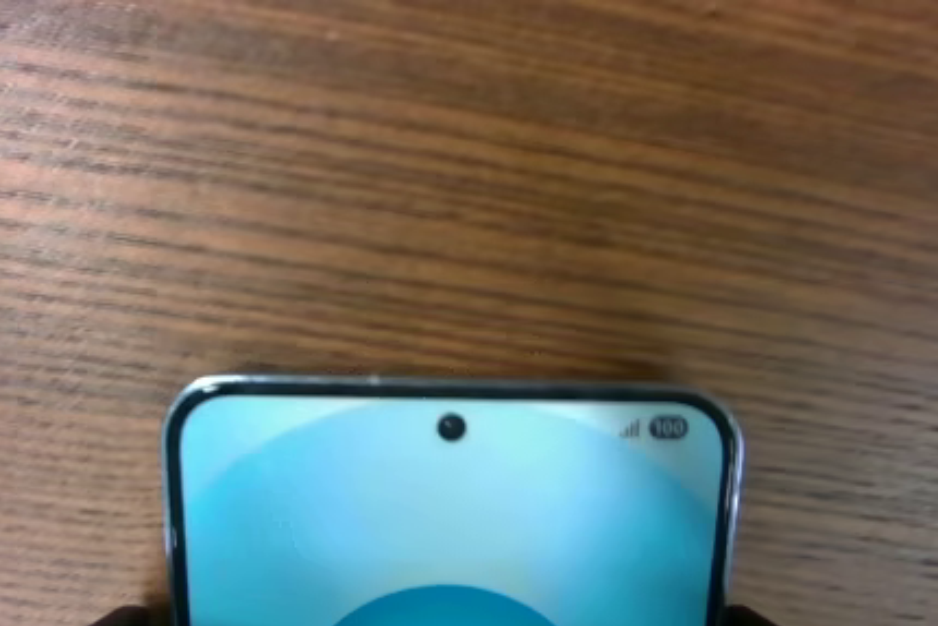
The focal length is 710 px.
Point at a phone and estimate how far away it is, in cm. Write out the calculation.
Pixel: (448, 542)
Edge pixels: (171, 580), (725, 580)
Apparent size = 725 - 171 = 554 px
True size ≈ 6.8 cm
Depth = focal length · true size / apparent size = 710 · 6.8 / 554 = 8.7 cm
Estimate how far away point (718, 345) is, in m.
0.09
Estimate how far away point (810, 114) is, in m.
0.09
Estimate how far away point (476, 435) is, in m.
0.08
